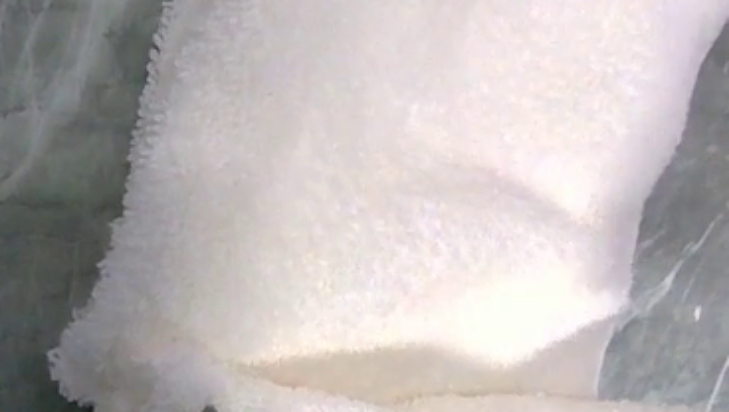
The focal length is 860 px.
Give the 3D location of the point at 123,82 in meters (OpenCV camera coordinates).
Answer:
(-0.040, -0.021, 0.142)

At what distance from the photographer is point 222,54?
0.487 feet

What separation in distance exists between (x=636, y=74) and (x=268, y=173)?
97mm

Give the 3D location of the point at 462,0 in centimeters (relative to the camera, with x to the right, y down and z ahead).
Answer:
(1.7, -3.9, 17.9)

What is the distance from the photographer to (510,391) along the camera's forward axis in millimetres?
207

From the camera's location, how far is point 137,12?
0.466ft

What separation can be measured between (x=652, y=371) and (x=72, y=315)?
0.20 metres

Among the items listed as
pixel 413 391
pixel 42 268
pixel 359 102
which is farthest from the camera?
pixel 413 391

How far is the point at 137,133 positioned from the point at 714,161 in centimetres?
20.0

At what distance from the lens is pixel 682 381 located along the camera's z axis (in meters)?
0.30

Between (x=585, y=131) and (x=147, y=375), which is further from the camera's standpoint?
(x=585, y=131)

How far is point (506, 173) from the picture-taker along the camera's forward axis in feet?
0.63

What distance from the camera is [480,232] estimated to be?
0.606 feet

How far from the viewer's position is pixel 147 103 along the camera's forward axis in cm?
14.5

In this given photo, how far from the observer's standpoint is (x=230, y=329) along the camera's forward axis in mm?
152

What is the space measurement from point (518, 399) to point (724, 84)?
13.1 cm

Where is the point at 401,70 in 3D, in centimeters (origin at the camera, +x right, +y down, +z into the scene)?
(0.6, -2.5, 17.2)

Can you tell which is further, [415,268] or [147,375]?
[415,268]

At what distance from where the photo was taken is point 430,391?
0.19 m

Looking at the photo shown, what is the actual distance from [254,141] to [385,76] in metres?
0.03

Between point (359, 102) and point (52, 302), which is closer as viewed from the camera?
point (52, 302)

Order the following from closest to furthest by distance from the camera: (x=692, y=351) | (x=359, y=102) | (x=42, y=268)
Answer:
(x=42, y=268) → (x=359, y=102) → (x=692, y=351)

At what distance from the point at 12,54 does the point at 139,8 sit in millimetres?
24
